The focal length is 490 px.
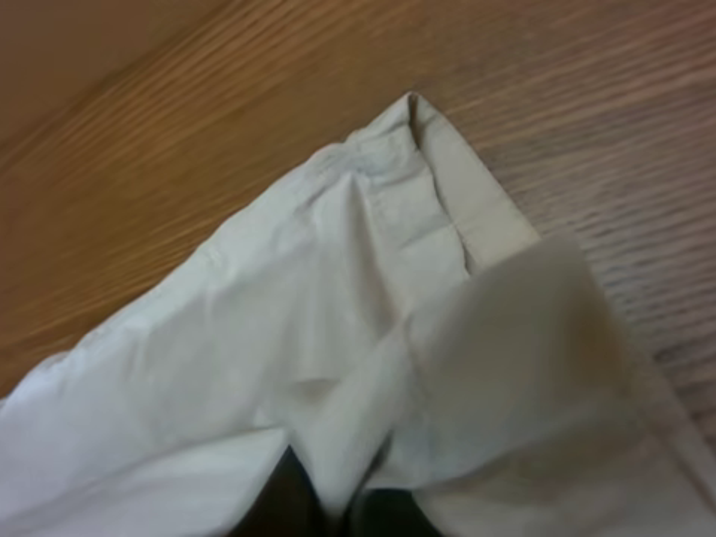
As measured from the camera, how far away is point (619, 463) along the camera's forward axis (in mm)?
179

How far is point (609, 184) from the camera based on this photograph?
0.645ft

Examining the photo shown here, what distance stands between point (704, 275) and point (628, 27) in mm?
106

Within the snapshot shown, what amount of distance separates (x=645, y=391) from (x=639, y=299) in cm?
3.4

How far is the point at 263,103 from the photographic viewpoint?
0.27 meters

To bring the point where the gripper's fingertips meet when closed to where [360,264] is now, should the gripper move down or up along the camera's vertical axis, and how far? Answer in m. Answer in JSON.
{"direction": "up", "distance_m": 0.036}

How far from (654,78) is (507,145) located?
6.0cm

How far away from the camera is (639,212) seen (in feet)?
0.63

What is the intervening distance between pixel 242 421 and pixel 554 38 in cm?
23.2

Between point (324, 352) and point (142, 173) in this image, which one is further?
point (142, 173)

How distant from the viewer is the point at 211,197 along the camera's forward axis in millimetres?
276

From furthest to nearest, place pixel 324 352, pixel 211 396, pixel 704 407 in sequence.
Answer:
pixel 211 396, pixel 324 352, pixel 704 407

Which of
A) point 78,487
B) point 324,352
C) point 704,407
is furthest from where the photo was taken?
point 78,487

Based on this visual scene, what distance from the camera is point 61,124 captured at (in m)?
0.34

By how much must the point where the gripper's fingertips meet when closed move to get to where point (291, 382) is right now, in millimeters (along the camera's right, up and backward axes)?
(-28, -21, -139)

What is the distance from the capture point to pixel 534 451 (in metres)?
0.19

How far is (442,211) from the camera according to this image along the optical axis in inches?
8.61

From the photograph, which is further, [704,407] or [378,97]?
[378,97]

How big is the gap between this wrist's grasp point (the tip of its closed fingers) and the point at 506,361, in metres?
0.12

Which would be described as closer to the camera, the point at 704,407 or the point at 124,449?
the point at 704,407

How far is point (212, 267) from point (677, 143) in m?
0.22

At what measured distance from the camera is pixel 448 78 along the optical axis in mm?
231

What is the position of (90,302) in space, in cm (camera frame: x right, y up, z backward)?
(-17.2, -2.1, -30.1)

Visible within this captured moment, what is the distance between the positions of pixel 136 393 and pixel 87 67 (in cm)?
23.8

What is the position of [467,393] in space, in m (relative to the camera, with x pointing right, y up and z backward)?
(0.044, -0.050, -0.198)

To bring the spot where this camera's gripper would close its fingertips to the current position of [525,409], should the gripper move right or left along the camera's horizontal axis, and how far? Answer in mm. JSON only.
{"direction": "right", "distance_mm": 69}

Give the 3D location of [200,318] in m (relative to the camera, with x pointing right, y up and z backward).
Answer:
(-0.085, -0.027, -0.258)
